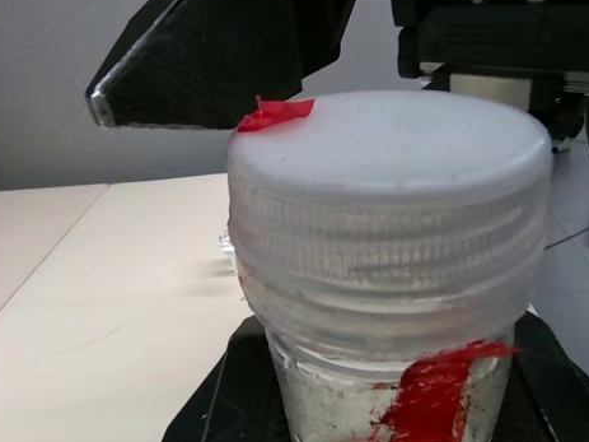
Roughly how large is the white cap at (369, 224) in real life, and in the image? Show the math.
Physical span ≈ 3.7 cm
Opposite edges: (229, 224), (545, 224)
Apparent span = 545 - 229 = 316 px
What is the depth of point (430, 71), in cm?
10.9
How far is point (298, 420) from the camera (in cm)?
6.6
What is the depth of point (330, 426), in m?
0.06
